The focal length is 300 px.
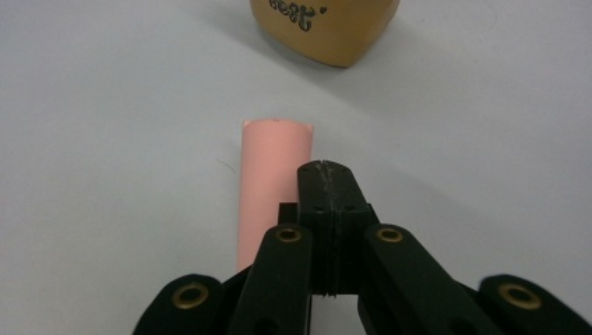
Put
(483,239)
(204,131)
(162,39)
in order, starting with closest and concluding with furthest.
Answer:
1. (483,239)
2. (204,131)
3. (162,39)

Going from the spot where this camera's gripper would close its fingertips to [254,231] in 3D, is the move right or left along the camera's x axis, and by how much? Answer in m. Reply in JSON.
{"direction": "left", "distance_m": 0.022}

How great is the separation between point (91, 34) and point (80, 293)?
0.153 meters

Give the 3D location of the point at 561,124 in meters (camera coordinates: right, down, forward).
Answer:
(0.137, -0.022, 0.155)

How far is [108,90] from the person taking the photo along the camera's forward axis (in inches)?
6.71

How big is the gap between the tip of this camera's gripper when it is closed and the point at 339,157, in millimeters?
43

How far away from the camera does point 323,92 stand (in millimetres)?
166

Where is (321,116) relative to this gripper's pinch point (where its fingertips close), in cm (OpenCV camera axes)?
(0.5, -3.3, 4.8)

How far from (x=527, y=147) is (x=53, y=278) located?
9.04 inches

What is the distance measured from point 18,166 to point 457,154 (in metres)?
0.221

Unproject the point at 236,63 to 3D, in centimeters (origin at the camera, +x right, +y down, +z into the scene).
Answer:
(-3.4, -6.0, 17.6)

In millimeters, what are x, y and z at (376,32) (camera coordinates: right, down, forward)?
(43, -71, 160)

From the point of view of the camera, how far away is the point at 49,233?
139 millimetres

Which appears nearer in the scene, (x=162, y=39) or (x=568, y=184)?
(x=568, y=184)

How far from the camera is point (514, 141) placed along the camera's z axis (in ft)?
0.499

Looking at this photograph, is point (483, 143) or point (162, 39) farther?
point (162, 39)

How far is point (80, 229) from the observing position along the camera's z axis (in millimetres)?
139

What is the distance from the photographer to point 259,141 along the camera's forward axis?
10.0 centimetres

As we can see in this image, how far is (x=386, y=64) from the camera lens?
0.173 meters

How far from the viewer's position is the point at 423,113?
160mm

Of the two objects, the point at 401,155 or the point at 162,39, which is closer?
the point at 401,155

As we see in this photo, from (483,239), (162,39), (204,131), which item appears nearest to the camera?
(483,239)

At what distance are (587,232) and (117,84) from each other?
0.245 m

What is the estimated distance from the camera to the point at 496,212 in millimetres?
138

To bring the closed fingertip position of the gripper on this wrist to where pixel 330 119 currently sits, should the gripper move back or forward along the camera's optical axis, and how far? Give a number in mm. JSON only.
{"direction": "forward", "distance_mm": 47}

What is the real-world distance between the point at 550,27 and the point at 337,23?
142mm

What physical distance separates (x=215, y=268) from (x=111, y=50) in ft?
0.481
